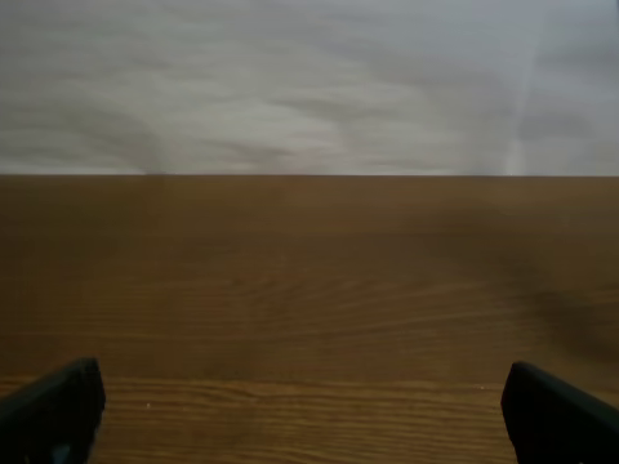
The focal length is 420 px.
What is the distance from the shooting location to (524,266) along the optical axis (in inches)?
17.05

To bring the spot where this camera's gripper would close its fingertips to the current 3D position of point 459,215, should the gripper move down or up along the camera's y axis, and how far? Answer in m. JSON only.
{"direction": "up", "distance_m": 0.056}

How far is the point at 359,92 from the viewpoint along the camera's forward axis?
22.59 inches

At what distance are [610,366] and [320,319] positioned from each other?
0.22 m

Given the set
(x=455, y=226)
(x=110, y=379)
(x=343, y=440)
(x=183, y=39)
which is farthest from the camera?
(x=183, y=39)

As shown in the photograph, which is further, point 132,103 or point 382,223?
point 132,103

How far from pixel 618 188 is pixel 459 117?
24.1 cm

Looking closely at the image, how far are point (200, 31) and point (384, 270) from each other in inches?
15.11

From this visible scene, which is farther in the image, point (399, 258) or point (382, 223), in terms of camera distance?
point (382, 223)

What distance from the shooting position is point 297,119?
1.949ft

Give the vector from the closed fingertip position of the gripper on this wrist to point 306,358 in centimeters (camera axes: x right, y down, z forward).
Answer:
(0.0, 6.3, 23.0)

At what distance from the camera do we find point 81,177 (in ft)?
2.11

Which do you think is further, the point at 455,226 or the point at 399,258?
the point at 455,226

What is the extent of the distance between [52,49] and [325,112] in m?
0.38

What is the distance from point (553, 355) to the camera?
328 mm

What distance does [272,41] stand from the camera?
1.777 ft

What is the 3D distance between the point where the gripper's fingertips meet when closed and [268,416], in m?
0.21

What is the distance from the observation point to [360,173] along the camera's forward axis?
2.088ft

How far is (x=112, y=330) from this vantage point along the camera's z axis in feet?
1.16

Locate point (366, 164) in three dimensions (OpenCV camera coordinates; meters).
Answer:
(0.085, -0.101, 0.629)

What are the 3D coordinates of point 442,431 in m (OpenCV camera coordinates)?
(0.087, 0.130, 0.274)

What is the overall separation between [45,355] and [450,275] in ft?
1.21

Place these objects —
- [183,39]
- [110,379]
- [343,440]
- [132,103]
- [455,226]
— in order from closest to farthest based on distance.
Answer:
[343,440] < [110,379] < [455,226] < [183,39] < [132,103]

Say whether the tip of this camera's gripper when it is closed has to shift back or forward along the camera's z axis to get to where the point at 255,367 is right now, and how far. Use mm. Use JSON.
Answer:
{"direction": "forward", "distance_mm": 222}

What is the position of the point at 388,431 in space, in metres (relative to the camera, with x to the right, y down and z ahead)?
(0.052, 0.130, 0.274)

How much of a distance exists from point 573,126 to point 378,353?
1.558 ft

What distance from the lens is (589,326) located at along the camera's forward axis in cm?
35.5
